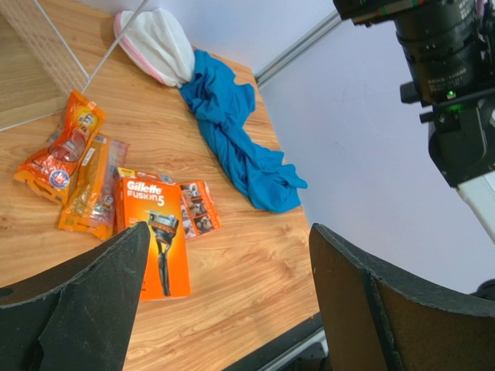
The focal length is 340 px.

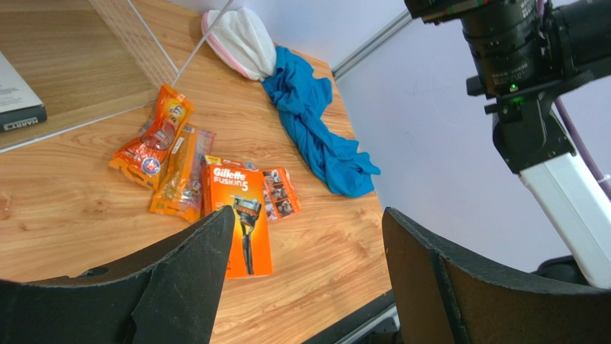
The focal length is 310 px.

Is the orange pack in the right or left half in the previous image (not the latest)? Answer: left
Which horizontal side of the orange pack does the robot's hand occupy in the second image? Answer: right
